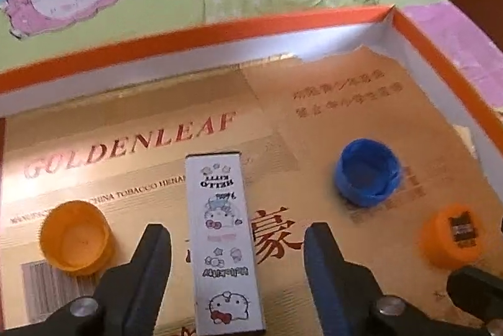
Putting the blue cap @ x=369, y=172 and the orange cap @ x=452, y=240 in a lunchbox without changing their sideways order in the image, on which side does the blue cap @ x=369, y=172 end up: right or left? Left.
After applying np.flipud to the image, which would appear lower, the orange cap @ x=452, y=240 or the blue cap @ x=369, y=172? The blue cap.
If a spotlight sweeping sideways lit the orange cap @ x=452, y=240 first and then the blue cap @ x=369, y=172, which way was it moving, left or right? Left.
